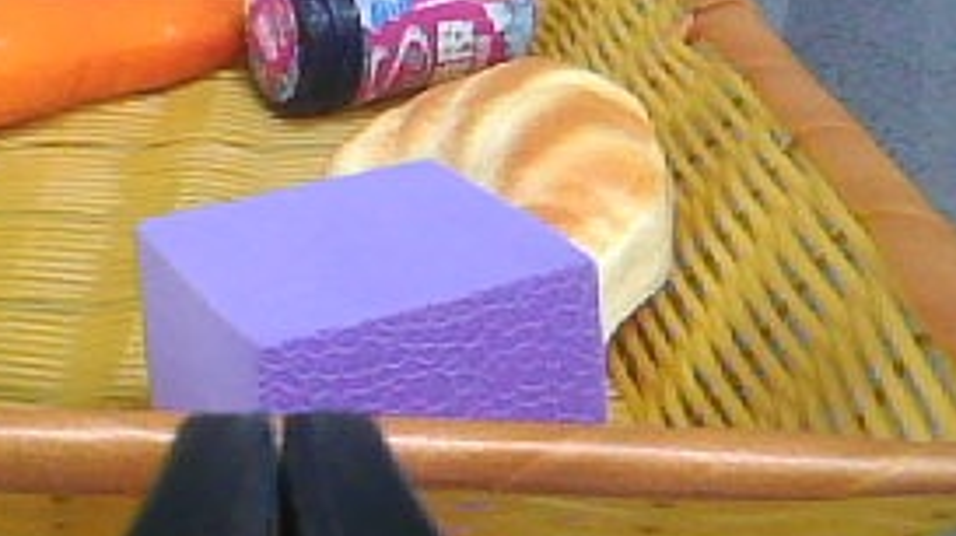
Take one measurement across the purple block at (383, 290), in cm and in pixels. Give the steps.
Real size ≈ 7.5 cm
Edge pixels: (145, 290), (597, 290)
Size in pixels = 597 - 145 = 452 px
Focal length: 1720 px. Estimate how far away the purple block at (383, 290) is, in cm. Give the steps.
Distance from the camera = focal length · real size / size in pixels = 1720 · 7.5 / 452 = 28.5 cm
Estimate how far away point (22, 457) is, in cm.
20.7
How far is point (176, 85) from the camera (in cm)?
52.3
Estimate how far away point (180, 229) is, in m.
0.293
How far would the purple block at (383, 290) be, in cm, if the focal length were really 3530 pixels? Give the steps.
Distance from the camera = focal length · real size / size in pixels = 3530 · 7.5 / 452 = 58.6 cm
